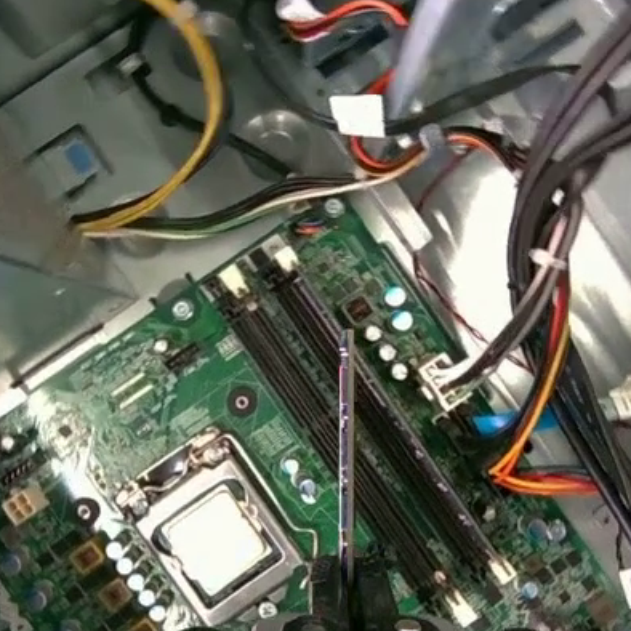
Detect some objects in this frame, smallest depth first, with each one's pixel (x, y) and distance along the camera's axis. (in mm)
red cable: [380, 84]; 204 mm
red cable: [503, 473]; 222 mm
yellow cable: [502, 470]; 223 mm
black cable bundle: [292, 184]; 249 mm

